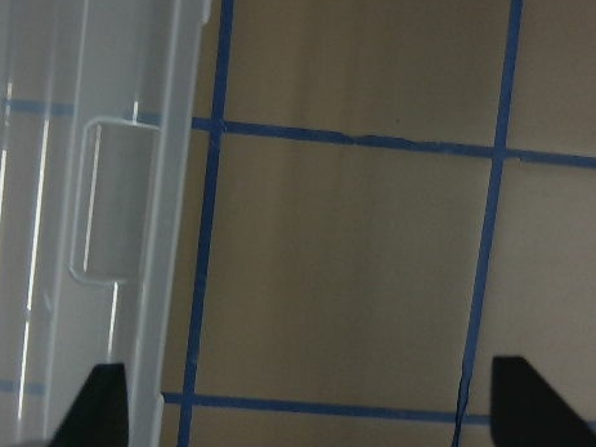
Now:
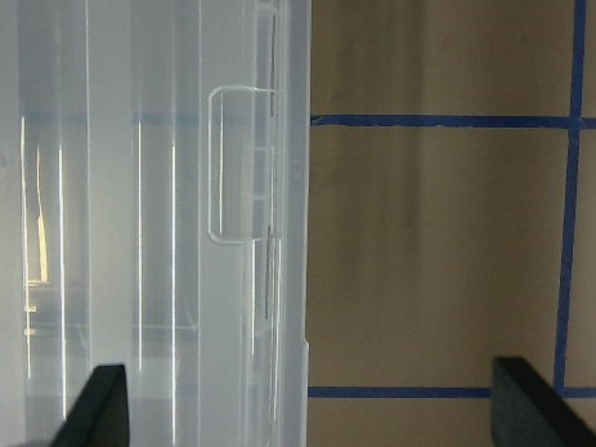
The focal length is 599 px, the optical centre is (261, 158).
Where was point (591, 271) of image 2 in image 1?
[228, 278]
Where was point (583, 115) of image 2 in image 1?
[226, 118]
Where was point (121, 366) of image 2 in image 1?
on the gripper
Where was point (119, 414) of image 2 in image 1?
on the gripper
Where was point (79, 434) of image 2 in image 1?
on the gripper
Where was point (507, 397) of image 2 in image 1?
on the gripper
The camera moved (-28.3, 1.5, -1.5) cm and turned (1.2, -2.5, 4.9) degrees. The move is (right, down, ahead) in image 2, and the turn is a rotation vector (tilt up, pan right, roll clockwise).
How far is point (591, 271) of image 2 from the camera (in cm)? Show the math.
In image 1: (228, 278)
Lens distortion: small
Corrected for the turn = (228, 278) rotated by (-1.2, 2.5, -4.9) degrees = (265, 292)
Parallax in x = 265 - 591 = -326 px
Pixels from centre = 265 - 261 = 4 px
Depth = (focal length * move right - pixels from centre * move ahead) / parallax = (599 * (-28.3) - 4 * (-1.5)) / (-326) = (-16951.7 - (-6)) / (-326) = -16945.7 / (-326) = 52.0 cm
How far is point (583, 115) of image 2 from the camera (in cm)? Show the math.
In image 1: (226, 118)
Lens distortion: small
Corrected for the turn = (226, 118) rotated by (-1.2, 2.5, -4.9) degrees = (249, 133)
Parallax in x = 249 - 583 = -334 px
Pixels from centre = 249 - 261 = -12 px
Depth = (focal length * move right - pixels from centre * move ahead) / parallax = (599 * (-28.3) - (-12) * (-1.5)) / (-334) = (-16951.7 - 18) / (-334) = -16969.7 / (-334) = 50.8 cm
